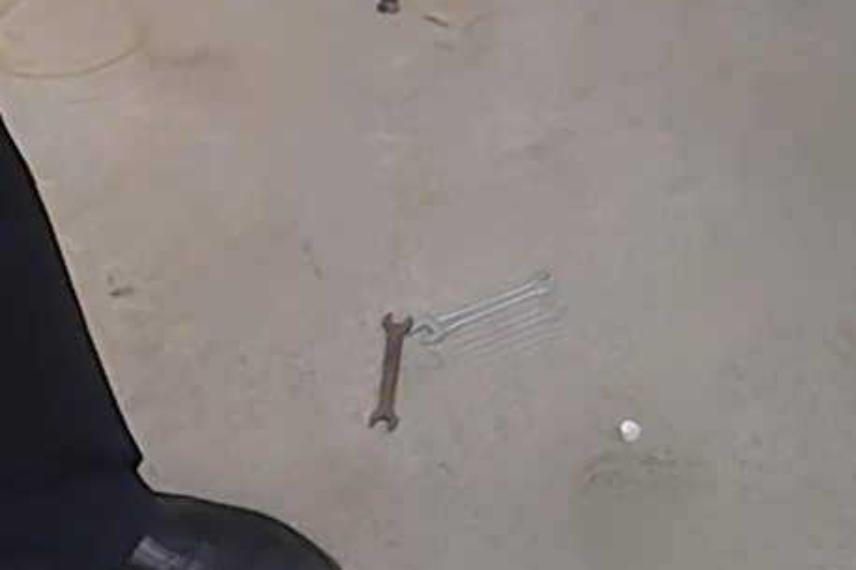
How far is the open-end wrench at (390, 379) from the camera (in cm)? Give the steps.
Opposite edges: (391, 313), (372, 429)
True size parallel to the image plane ≈ 10.1 cm
Size in pixels = √((391 - 372)² + (429 - 313)²) = 118 px
Focal length ≈ 1050 px
Distance = focal length · true size / size in pixels = 1050 · 10.1 / 118 = 89.9 cm
